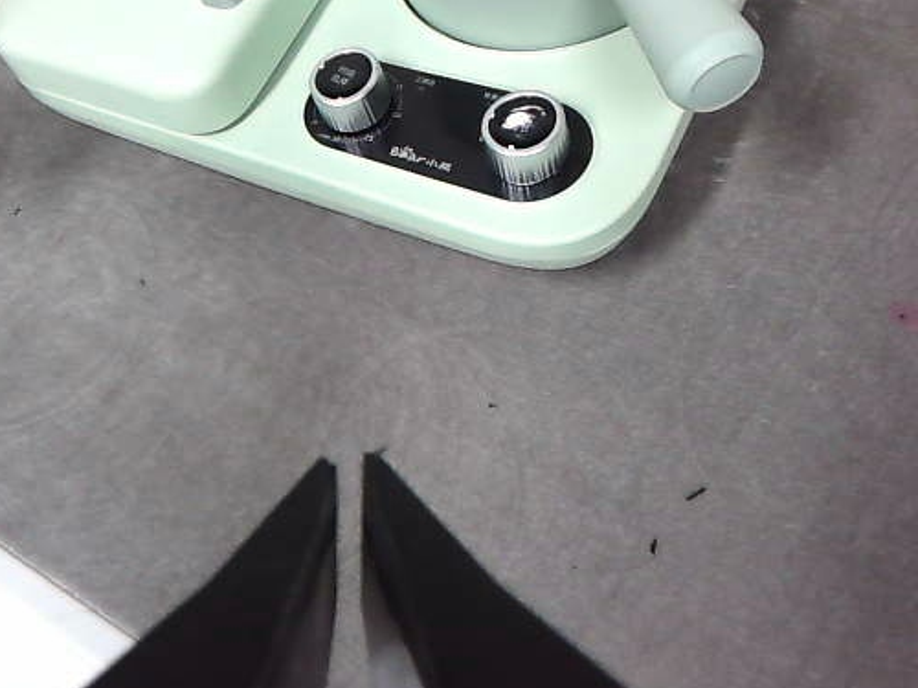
Prompt: How wide is the knob @ (349, 83), for grasping purposes (cm)? Round it.
Response: Something like 3 cm.

Prompt: For the log: distance between the knob @ (349, 83) and the lid @ (153, 10) (cm)? Round it.
Response: I get 11 cm.

Prompt: Depth to the knob @ (349, 83), please. Use cm. Round it.
Response: 36 cm or so.

Prompt: So how far away from us is the lid @ (153, 10) in this picture (cm)? Round it.
Response: I'd estimate 40 cm.

